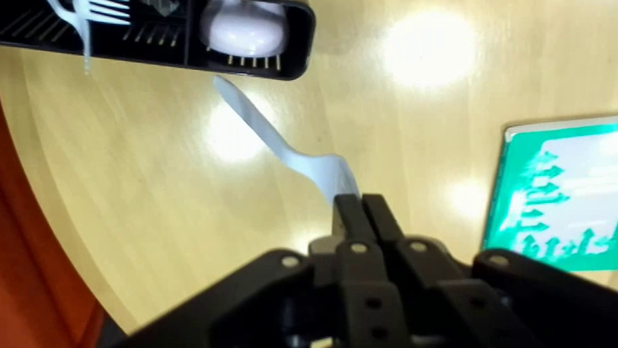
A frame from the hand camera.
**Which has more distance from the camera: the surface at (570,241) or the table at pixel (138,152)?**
The surface at (570,241) lies farther out.

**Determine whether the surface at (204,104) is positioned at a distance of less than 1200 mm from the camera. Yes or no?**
Yes

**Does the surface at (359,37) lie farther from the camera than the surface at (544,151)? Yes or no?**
No

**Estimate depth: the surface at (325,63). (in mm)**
The depth is 510 mm.

